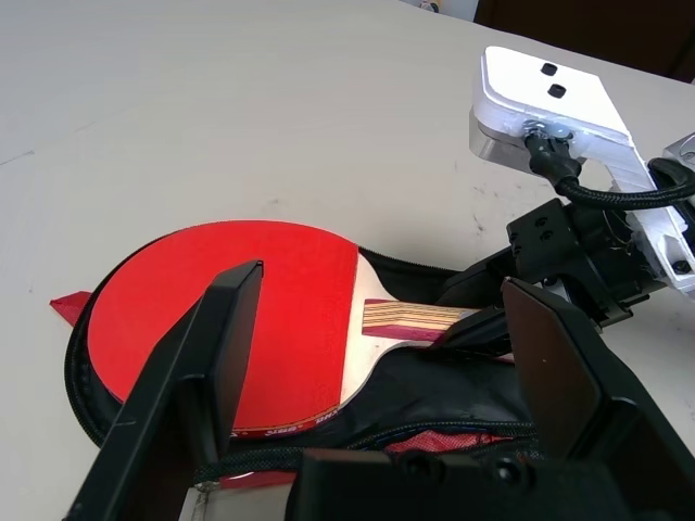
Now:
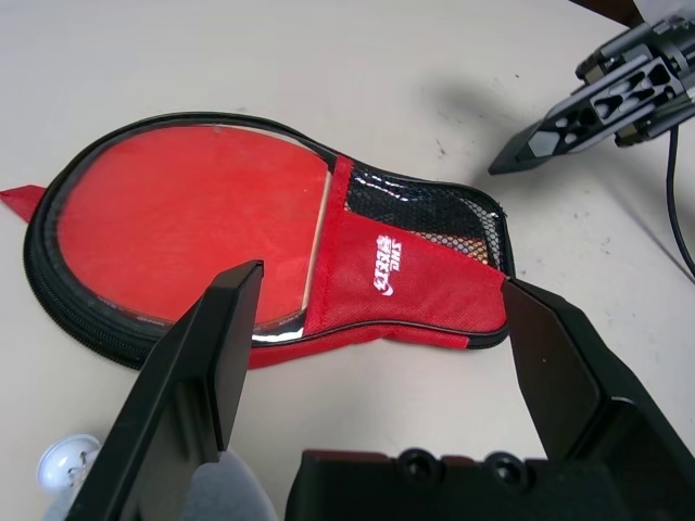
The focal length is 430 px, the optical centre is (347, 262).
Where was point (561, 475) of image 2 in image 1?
on the gripper
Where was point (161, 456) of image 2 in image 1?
on the gripper
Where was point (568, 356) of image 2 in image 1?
on the gripper
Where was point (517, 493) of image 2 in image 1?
on the gripper
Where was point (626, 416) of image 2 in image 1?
on the gripper
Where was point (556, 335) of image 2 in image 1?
on the gripper
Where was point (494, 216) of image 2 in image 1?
hidden
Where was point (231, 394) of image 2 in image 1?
on the gripper
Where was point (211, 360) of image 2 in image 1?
on the gripper
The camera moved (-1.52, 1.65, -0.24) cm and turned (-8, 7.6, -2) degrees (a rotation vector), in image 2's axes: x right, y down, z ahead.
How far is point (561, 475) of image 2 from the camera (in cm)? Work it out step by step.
Same point in image 1: it moves with the camera, so can't triangulate
Depth by eye: about 5.9 cm
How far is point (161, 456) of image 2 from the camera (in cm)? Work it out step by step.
Same point in image 1: it moves with the camera, so can't triangulate
Depth by eye: about 6.8 cm
